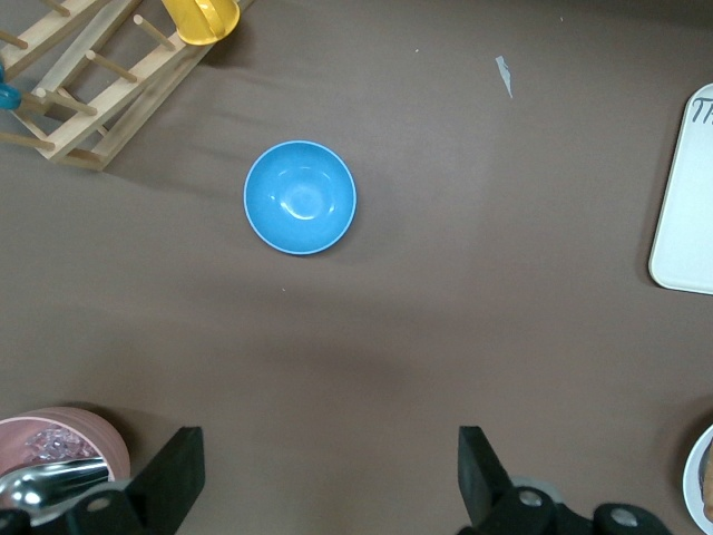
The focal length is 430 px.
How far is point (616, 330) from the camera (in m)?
0.588
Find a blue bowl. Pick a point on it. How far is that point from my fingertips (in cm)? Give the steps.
Where the fingertips would meet: pixel (332, 435), depth ≈ 16.4 cm
Blue bowl: pixel (301, 192), depth ≈ 55.2 cm
Forward = object depth − fingertip depth = 55.2 − 16.4 = 38.8 cm
Right of the fingertips ≈ -6.5 cm
Down from the fingertips ≈ -16.5 cm
Total distance = √(forward² + right² + down²) = √(38.8² + (-6.5)² + (-16.5)²) = 42.7 cm
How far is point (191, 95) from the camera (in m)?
0.550
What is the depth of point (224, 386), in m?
0.600
